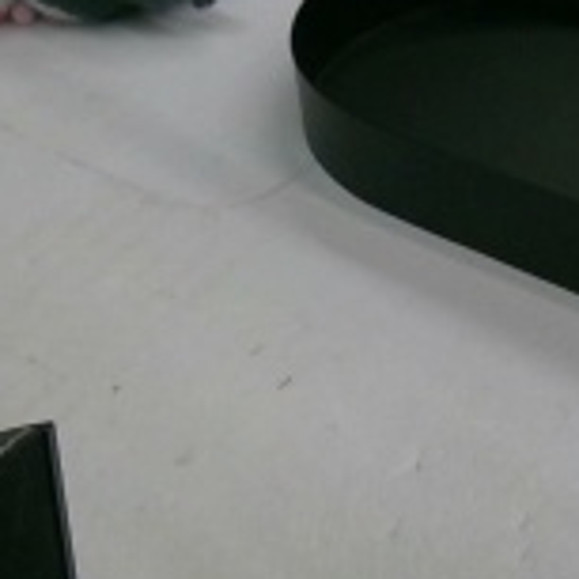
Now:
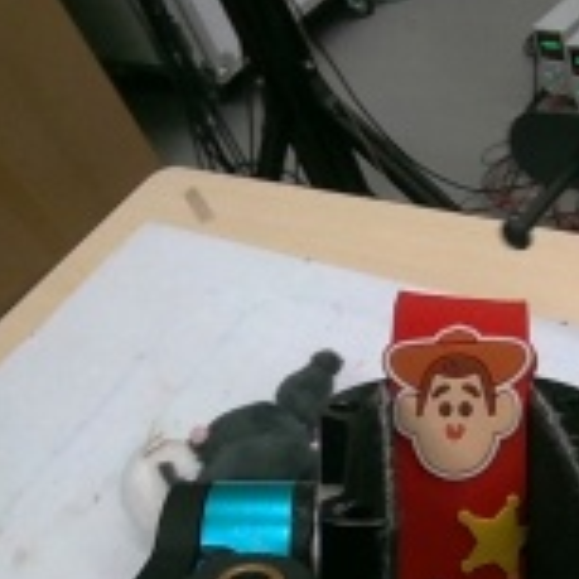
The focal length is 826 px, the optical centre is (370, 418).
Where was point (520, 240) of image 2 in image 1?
out of view
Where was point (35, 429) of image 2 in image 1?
out of view
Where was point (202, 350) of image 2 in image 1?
out of view
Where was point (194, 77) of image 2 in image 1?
out of view
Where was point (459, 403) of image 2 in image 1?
out of view
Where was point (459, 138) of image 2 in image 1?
hidden
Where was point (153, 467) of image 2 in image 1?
out of view
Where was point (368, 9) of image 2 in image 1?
out of view
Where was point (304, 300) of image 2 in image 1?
out of view
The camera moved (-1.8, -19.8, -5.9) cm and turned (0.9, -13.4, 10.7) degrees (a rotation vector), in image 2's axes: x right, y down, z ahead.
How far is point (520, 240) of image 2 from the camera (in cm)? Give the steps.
In image 1: out of view, so can't triangulate
Depth: about 21.2 cm
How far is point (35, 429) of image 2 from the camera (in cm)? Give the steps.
In image 1: out of view, so can't triangulate
Depth: about 55.9 cm
